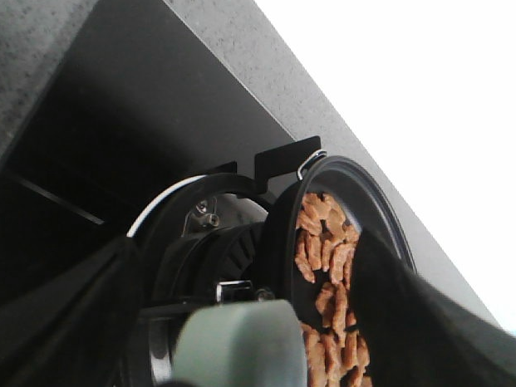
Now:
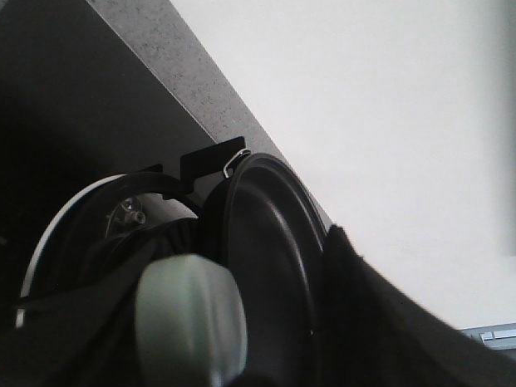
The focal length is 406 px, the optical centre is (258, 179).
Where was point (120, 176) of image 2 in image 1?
[195, 179]
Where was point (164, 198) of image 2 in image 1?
[239, 197]
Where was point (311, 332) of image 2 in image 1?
hidden
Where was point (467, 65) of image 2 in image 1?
out of view
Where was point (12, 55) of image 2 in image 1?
[96, 65]
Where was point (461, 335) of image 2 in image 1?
on the gripper
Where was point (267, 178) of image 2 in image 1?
[343, 181]
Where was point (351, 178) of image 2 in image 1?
[438, 167]
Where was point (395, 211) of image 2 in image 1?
[488, 203]
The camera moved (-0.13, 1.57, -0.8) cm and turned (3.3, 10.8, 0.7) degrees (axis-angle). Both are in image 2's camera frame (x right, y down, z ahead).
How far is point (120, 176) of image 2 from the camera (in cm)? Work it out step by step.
Same point in image 1: (195, 179)
Lens distortion: small
Without the rotation = (195, 179) rotated by (-3.3, -10.8, -0.7) degrees = (113, 204)
Shift in y = 204 - 176 = 28 px
Pixels from centre = 204 - 179 = 25 px
Depth = (focal length * move down - pixels from centre * move ahead) / shift = (406 * 1.57 - 25 * (-0.8)) / 28 = (637.42 - (-20)) / 28 = 657.42 / 28 = 23.5 cm
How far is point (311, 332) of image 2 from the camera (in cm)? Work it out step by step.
Same point in image 1: hidden, so can't triangulate
Estimated depth ≈ 27.2 cm
